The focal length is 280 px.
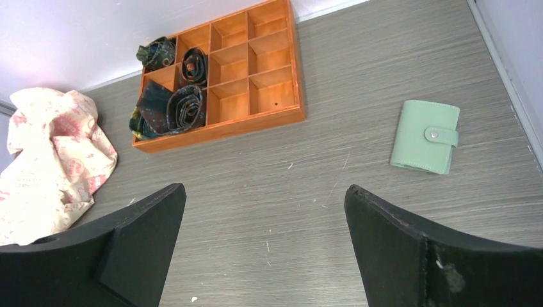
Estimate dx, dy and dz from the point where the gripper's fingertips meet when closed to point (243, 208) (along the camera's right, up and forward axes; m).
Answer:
(-0.039, -0.071, 0.328)

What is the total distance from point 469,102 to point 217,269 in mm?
471

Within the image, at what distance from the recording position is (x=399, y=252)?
8.9 centimetres

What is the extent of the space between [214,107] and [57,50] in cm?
42.3

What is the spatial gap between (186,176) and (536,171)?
0.54 m

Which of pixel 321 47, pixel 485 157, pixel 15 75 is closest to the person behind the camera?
pixel 485 157

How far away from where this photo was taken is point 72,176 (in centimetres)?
56.7

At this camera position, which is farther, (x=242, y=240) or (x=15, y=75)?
(x=15, y=75)

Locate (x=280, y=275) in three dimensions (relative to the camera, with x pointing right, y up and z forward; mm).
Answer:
(18, -182, 421)

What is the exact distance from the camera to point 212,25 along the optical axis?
0.59 m

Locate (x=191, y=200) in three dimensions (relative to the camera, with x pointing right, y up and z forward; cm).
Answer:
(-14.3, -8.2, 51.8)

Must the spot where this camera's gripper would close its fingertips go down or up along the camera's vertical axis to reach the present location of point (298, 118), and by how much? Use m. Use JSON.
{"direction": "up", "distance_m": 0.085}

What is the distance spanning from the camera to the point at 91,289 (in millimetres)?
72

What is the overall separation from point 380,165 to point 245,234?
0.798ft

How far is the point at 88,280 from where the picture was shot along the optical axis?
0.233ft

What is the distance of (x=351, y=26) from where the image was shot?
1.719 feet

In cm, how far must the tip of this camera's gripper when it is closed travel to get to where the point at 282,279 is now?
31.8

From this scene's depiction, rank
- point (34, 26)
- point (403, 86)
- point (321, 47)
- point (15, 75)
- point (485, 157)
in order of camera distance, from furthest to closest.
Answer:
point (15, 75), point (34, 26), point (321, 47), point (403, 86), point (485, 157)

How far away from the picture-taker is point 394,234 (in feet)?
0.30

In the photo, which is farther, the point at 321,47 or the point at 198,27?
the point at 198,27

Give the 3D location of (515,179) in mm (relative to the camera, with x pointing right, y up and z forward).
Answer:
(325, -30, 360)

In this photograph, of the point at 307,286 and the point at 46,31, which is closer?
the point at 307,286

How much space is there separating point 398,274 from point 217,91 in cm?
50.3

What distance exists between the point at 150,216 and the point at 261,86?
0.46 meters

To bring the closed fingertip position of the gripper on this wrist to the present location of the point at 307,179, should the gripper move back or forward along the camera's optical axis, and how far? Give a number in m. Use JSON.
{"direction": "forward", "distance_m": 0.307}

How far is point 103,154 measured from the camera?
1.950ft

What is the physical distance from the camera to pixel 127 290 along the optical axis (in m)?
0.09
